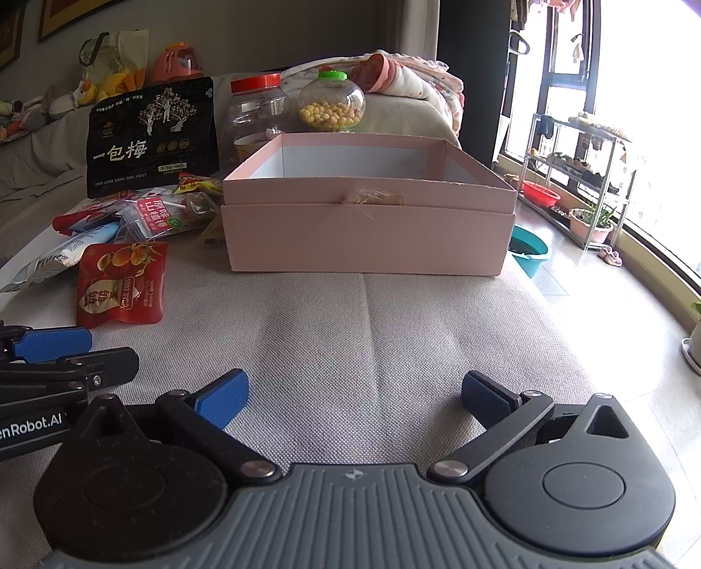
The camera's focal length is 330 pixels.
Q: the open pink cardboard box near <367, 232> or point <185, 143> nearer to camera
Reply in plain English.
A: The open pink cardboard box near <367, 232> is nearer.
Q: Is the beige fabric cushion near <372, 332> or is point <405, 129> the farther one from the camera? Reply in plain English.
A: Point <405, 129> is more distant.
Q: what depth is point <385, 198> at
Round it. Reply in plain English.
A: Around 8 in.
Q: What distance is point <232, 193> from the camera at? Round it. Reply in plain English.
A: It's roughly 8 in from the lens.
